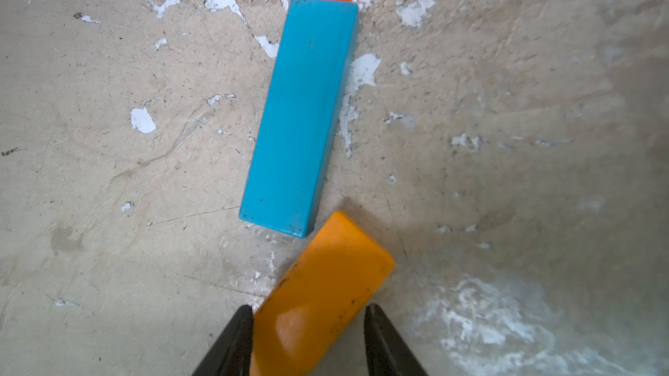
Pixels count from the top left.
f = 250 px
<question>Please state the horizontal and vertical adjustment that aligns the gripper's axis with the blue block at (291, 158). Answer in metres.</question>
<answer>Left by 0.007 metres, up by 0.049 metres.</answer>
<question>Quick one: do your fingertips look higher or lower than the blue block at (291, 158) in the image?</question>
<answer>Lower.</answer>
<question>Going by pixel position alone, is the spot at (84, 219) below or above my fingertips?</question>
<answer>Above.</answer>
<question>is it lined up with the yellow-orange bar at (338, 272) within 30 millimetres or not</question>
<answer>Yes.</answer>
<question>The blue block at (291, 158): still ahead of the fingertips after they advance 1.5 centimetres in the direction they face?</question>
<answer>Yes.</answer>
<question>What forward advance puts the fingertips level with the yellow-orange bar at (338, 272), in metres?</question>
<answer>~0.007 metres.</answer>
